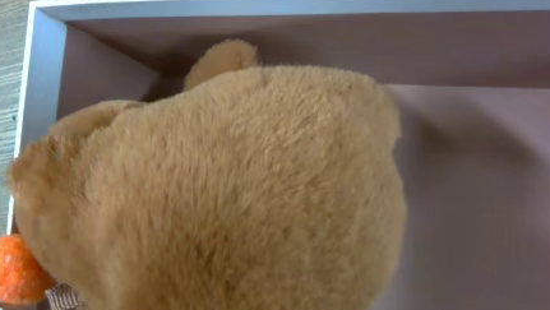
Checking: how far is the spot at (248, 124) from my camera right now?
roughly 72 mm

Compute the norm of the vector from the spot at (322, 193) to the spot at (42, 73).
roughly 94 mm

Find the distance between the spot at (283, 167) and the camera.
roughly 69 mm

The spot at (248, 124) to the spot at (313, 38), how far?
roughly 65 mm

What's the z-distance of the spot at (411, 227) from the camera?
roughly 179 mm

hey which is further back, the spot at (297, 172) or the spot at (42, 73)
the spot at (42, 73)

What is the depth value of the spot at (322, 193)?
roughly 69 mm

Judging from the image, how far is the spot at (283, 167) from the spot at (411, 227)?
roughly 126 mm

